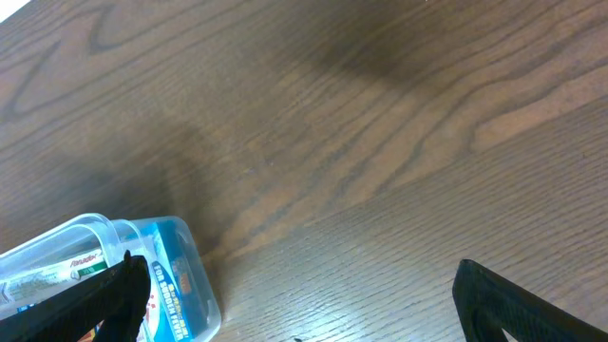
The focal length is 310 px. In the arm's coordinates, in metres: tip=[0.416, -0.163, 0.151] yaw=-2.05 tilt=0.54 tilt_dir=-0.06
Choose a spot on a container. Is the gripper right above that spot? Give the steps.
Container: at (70, 253)
Spot straight below the gripper: (348, 224)
Gap right in the image ≈ -0.190 m
Gap up in the image ≈ -0.019 m
Image right, in the arm's axes = (cos(yaw), sin(yaw)) = (cos(-2.05), sin(-2.05)) = (-0.461, -0.887)
Image up, in the arm's axes = (-sin(yaw), cos(yaw)) = (0.887, -0.461)
Move = gap right × image right + gap up × image up = -0.190 × (-0.461, -0.887) + (-0.019) × (0.887, -0.461) = (0.071, 0.177) m
Target = tip + move = (0.416, -0.163) + (0.071, 0.177) = (0.487, 0.014) m
Distance to move = √(0.071² + 0.177²) = 0.191 m
Lined up (within 0.02 m)? 0.191 ≥ 0.02, so no
